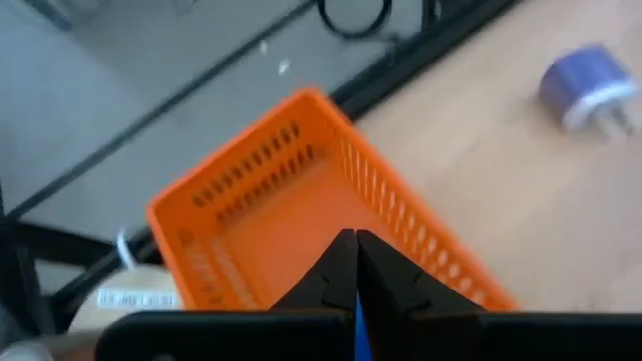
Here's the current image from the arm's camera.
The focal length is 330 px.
What distance separates the purple roll seen at (x=587, y=85) from the camera?
A) 4 inches
B) 7 inches
B) 7 inches
What's the camera depth reading for pixel (x=236, y=270)?
A) 19 inches
B) 12 inches
C) 8 inches
D) 30 inches
C) 8 inches
What's the as-the-crow-flies distance from the orange tray seen at (x=301, y=200) to the purple roll seen at (x=587, y=85)?
A) 4 inches
B) 7 inches
B) 7 inches
Give me the depth of pixel (x=120, y=61).
A) 64 inches
B) 139 inches
C) 303 inches
A) 64 inches
pixel (x=529, y=301) vs the orange tray seen at (x=301, y=200), which is further away
A) pixel (x=529, y=301)
B) the orange tray seen at (x=301, y=200)
B) the orange tray seen at (x=301, y=200)
From where the camera is, is pixel (x=258, y=188) the more distant one compared to pixel (x=212, y=146)?
A) No
B) Yes
A) No
